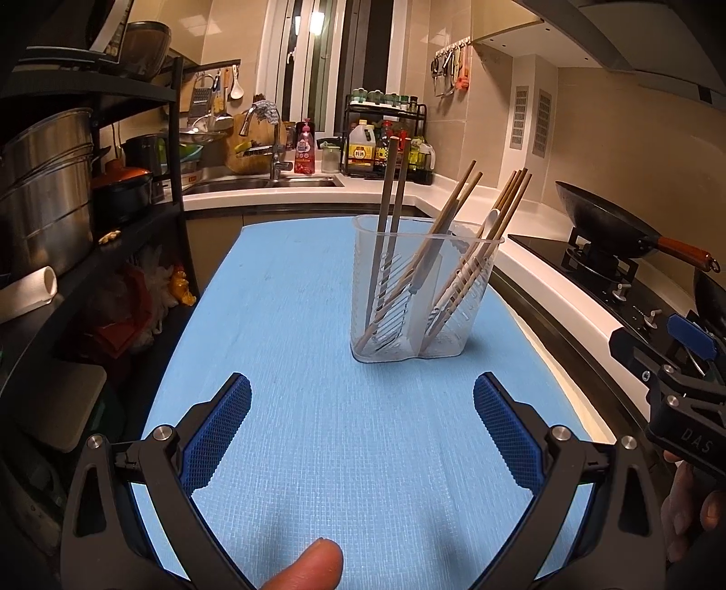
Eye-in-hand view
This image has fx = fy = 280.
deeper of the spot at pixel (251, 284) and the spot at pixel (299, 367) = The spot at pixel (251, 284)
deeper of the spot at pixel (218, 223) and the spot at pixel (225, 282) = The spot at pixel (218, 223)
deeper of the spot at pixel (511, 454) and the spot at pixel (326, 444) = The spot at pixel (326, 444)
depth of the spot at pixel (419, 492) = 18.2cm
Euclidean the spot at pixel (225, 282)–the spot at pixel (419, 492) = 41.5cm
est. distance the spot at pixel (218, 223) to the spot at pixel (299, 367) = 74.6cm
